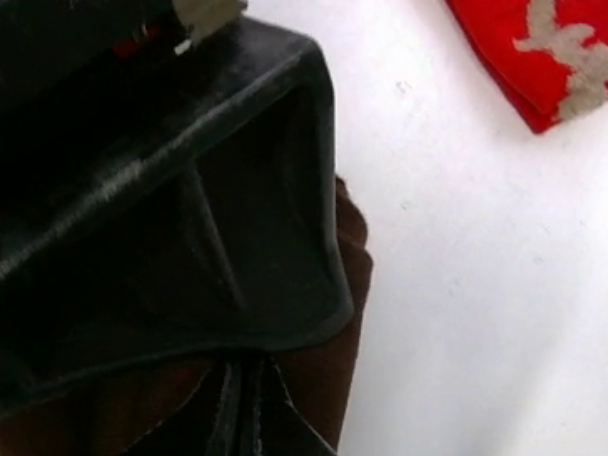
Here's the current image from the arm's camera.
Could you estimate how far the spot at pixel 516,356 is from the camera? A rough figure will do.
Around 195mm.
Distance of the spot at pixel 401,92 from the lens? A rough figure will do.
Close to 211mm.
Camera-to-spot at pixel 299,55 range? A rough figure will do.
87mm from the camera.
What distance separates the spot at pixel 179,321 from the camera? A rough figure will do.
It's about 112mm away.
how far is it the spot at pixel 516,356 to the spot at pixel 299,55
A rough figure will do.
About 140mm.
